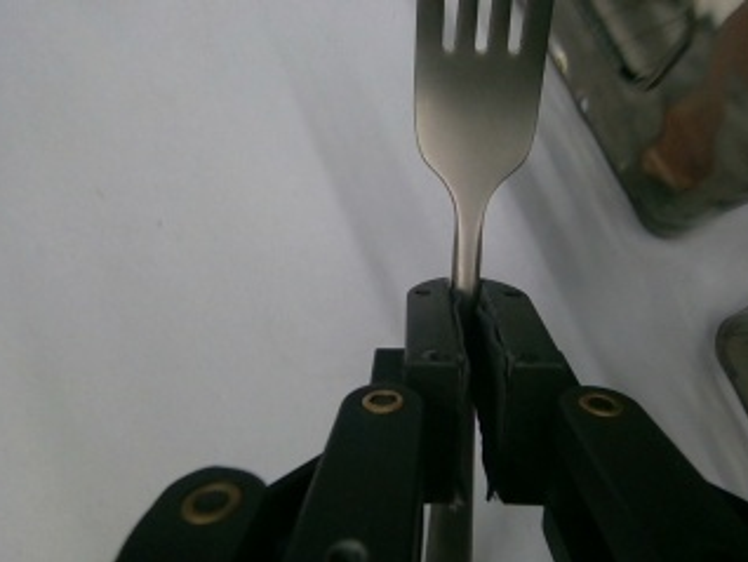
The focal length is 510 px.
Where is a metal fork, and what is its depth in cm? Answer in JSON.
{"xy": [478, 88], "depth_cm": 9.4}
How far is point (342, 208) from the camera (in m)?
0.156
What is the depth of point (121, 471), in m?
0.144
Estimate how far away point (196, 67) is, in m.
0.165
